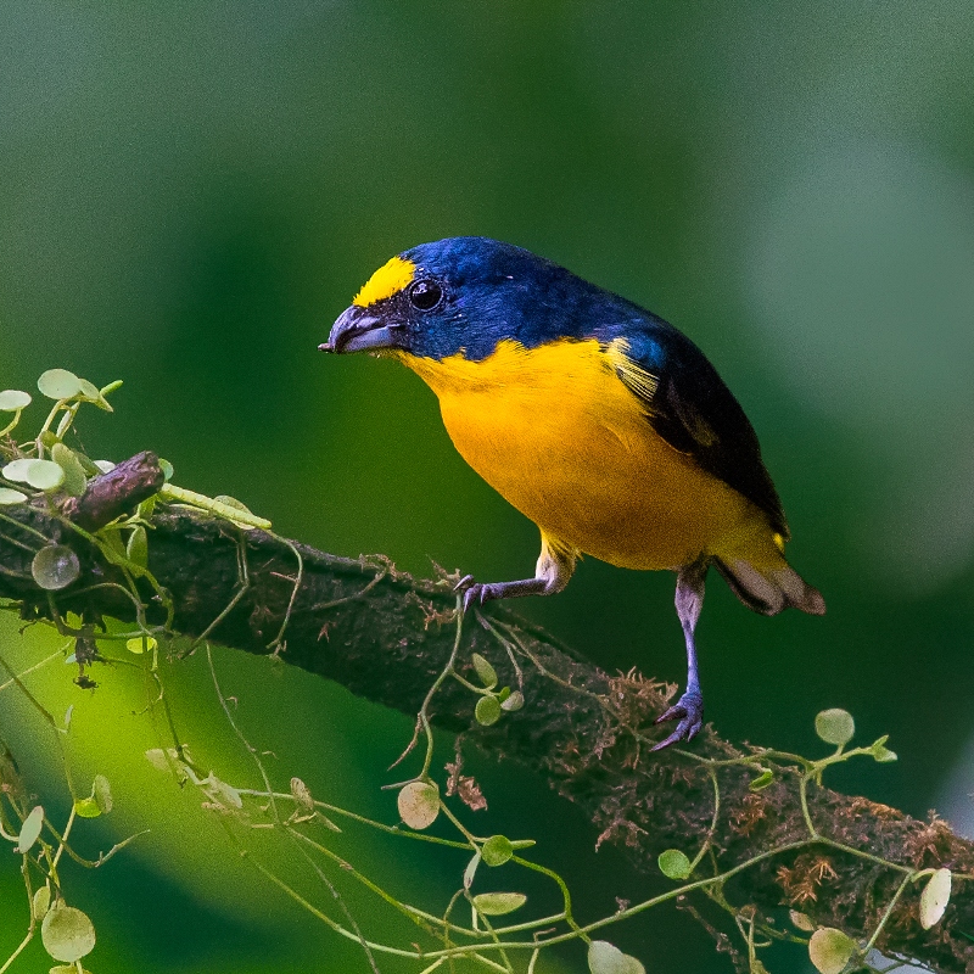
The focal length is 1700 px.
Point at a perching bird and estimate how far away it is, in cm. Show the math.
Pixel: (587, 425)
Edge pixels: (393, 258), (819, 614)
Size in pixels = sqrt((819 - 393)^2 + (614 - 258)^2) = 555 px
Real size: about 9.6 cm
Depth = focal length * real size / size in pixels = 1700 * 9.6 / 555 = 29.4 cm
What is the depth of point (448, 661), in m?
0.25
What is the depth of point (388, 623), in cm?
25.0
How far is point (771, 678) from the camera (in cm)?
38.0
